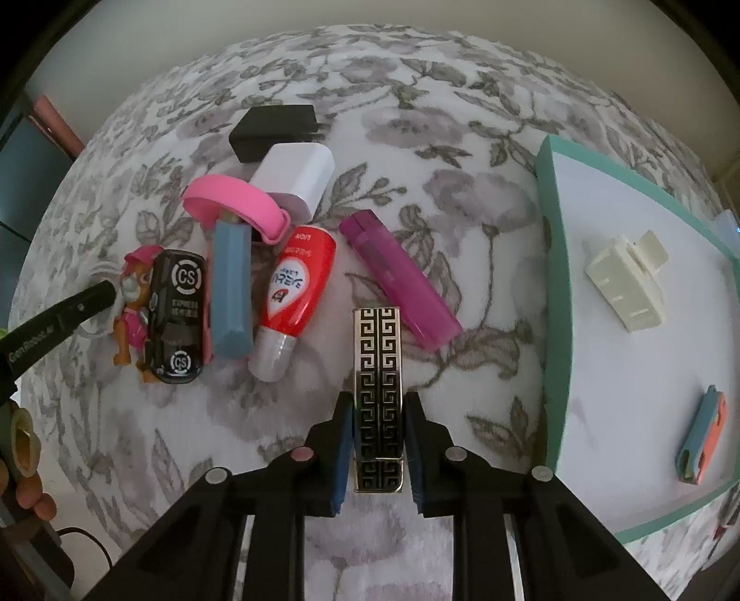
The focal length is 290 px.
how wide the black-and-cream patterned clip is? (in mm) Answer in JSON.
=> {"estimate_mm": 19}
I'm wondering how far the black-and-cream patterned clip at x=379, y=422 is from the floral bedspread at x=435, y=126. (in mm) Answer in JSON.
=> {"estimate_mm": 195}
The floral bedspread is how far from the camera? (in mm) Answer in JSON.
=> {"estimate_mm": 165}
